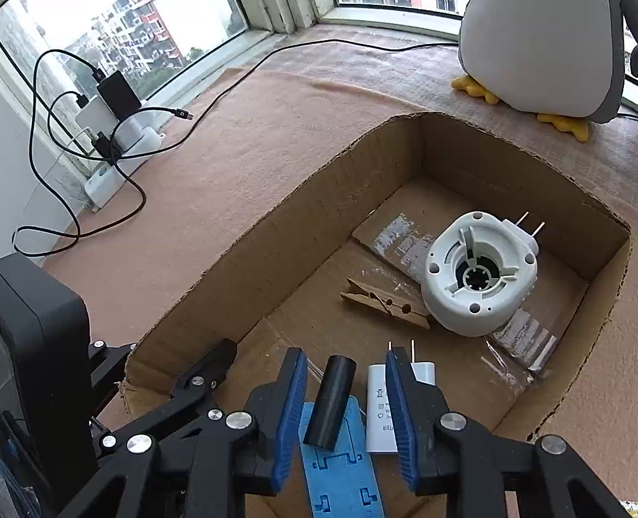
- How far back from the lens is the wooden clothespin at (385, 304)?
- From where the picture was taken, the wooden clothespin at (385, 304) is about 194 mm away.
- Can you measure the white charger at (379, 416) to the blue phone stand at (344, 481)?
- The blue phone stand at (344, 481) lies at a distance from the white charger at (379, 416) of about 43 mm.
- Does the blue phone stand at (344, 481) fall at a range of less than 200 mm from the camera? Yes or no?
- Yes.
